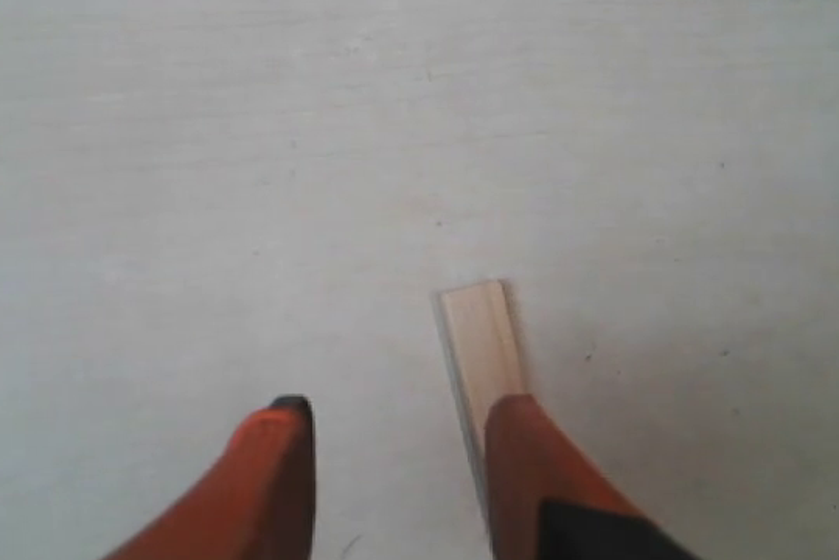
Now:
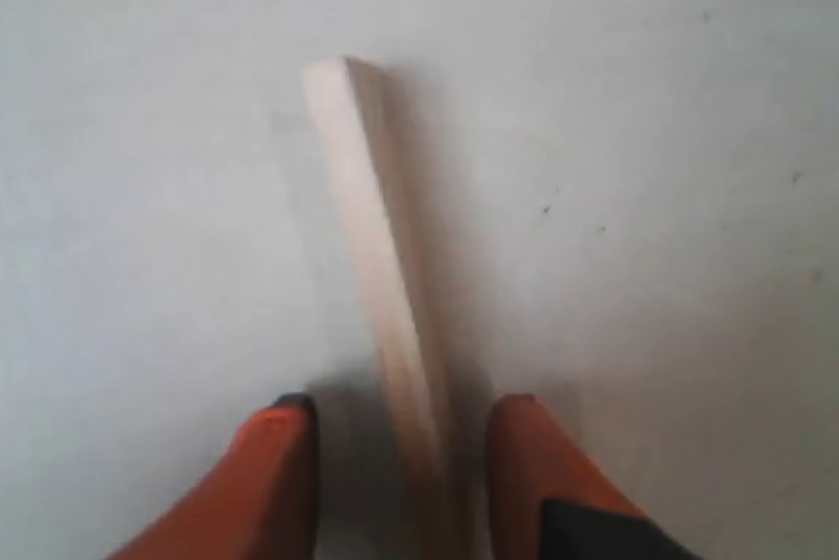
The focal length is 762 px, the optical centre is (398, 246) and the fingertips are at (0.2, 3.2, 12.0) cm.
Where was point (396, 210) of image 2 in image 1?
[509, 348]
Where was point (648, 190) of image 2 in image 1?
[642, 352]
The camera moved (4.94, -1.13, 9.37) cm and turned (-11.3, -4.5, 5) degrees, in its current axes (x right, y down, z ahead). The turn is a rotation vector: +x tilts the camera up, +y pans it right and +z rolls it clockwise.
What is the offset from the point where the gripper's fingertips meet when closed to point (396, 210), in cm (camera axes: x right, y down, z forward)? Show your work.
In image 1: (509, 348)
Lens distortion: small
Corrected for the turn = (509, 348) rotated by (11.3, 4.5, -5) degrees = (572, 185)
Parallax in x = 572 - 396 = 176 px
Pixels from centre = 572 - 398 = 174 px
Depth = (focal length × move right - pixels from centre × move ahead) / parallax = (762 × 4.94 - 174 × 9.37) / 176 = (3764.28 - 1630.38) / 176 = 2133.9 / 176 = 12.1 cm
Right of the camera = (x - centre x) × depth / focal length = (396 - 398) × 12.1 / 762 = 0.0 cm
Down from the camera = (y - centre y) × depth / focal length = (210 - 246) × 12.1 / 762 = -0.6 cm
Offset = (right, down, depth) - fingertips = (0.0, -0.6, 12.1) - (0.2, 3.2, 12.0) = (-0.2, -3.8, 0.1) cm
Between the fingers? no
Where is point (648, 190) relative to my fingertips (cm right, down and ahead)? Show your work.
In image 1: (642, 352)
Lens distortion: small
Corrected for the turn = (642, 352) rotated by (11.3, 4.5, -5) degrees = (710, 177)
Parallax in x = 710 - 648 = 62 px
Pixels from centre = 710 - 398 = 312 px
Depth = (focal length × move right - pixels from centre × move ahead) / parallax = (762 × 4.94 - 312 × 9.37) / 62 = (3764.28 - 2923.44) / 62 = 840.84 / 62 = 13.6 cm
Right of the camera = (x - centre x) × depth / focal length = (648 - 398) × 13.6 / 762 = 4.5 cm
Down from the camera = (y - centre y) × depth / focal length = (190 - 246) × 13.6 / 762 = -1.0 cm
Offset = (right, down, depth) - fingertips = (4.5, -1.0, 13.6) - (0.2, 3.2, 12.0) = (4.3, -4.2, 1.6) cm
Between the fingers? no
